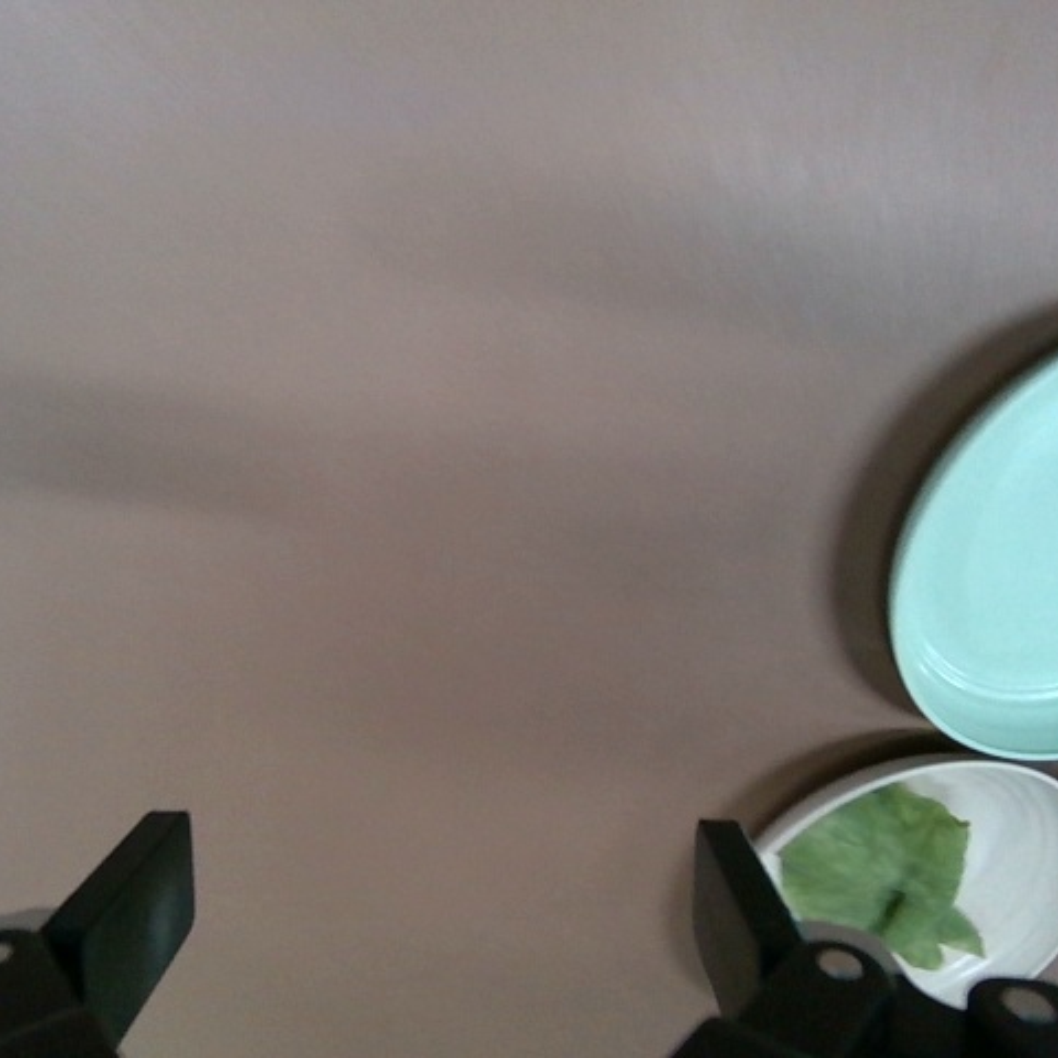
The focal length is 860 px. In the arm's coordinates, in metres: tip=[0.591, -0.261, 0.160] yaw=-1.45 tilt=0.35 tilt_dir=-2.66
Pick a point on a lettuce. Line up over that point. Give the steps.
Lettuce: pixel (876, 869)
Going straight down, the gripper lands at: (411, 524)
Error right in the image ≈ 0.206 m
Error up in the image ≈ -0.183 m
Image right, in the arm's axes = (cos(yaw), sin(yaw)) = (cos(-1.45), sin(-1.45)) = (0.121, -0.993)
Image up, in the arm's axes = (-sin(yaw), cos(yaw)) = (0.993, 0.121)
Move = error right × image right + error up × image up = 0.206 × (0.121, -0.993) + (-0.183) × (0.993, 0.121) = (-0.157, -0.227) m
New position = tip + move = (0.591, -0.261) + (-0.157, -0.227) = (0.434, -0.488) m
Distance to move = √((-0.157)² + (-0.227)²) = 0.276 m
Lined up before moving (within 0.02 m)? 0.276 ≥ 0.02, so no
